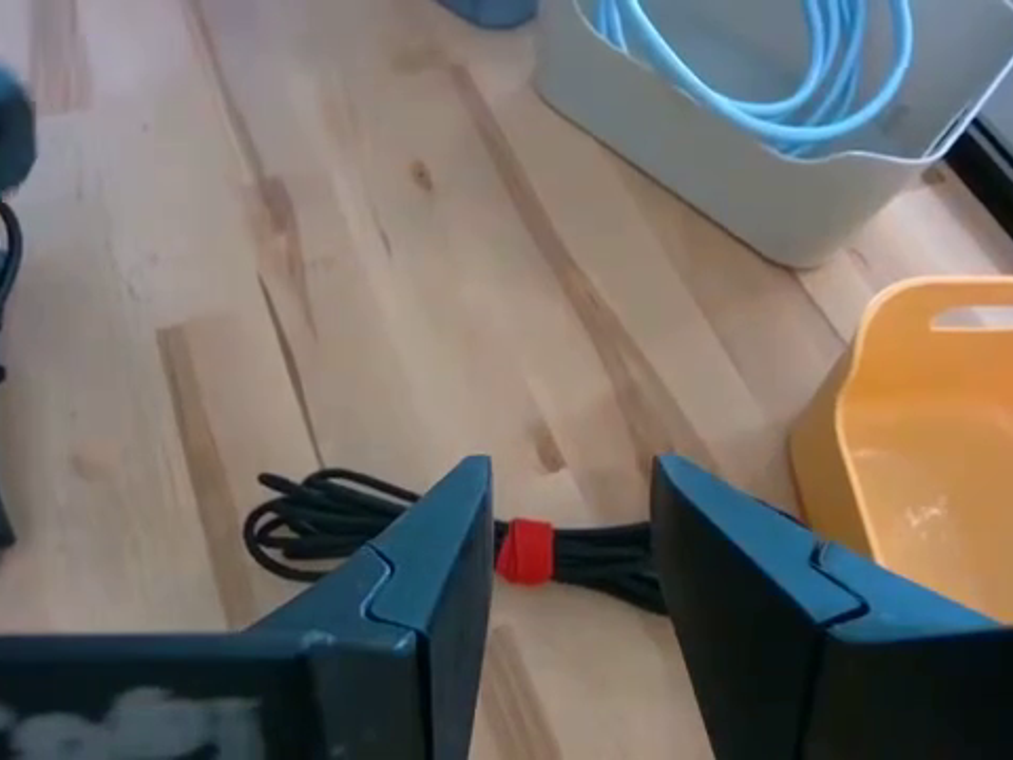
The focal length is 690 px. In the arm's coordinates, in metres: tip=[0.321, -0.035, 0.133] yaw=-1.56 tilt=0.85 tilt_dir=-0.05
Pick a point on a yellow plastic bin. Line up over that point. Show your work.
Yellow plastic bin: at (997, 435)
Going straight down, the gripper lands at: (521, 627)
Gap right in the picture ≈ 0.205 m
Gap up in the picture ≈ 0.081 m
Picture right, in the arm's axes = (cos(yaw), sin(yaw)) = (cos(-1.56), sin(-1.56)) = (0.011, -1.000)
Picture up, in the arm's axes = (-sin(yaw), cos(yaw)) = (1.000, 0.011)
Move = gap right × picture right + gap up × picture up = 0.205 × (0.011, -1.000) + 0.081 × (1.000, 0.011) = (0.083, -0.204) m
Target = tip + move = (0.321, -0.035) + (0.083, -0.204) = (0.404, -0.239) m
Distance to move = √(0.083² + (-0.204)²) = 0.220 m
Lined up already (within 0.02 m)? 0.220 ≥ 0.02, so no
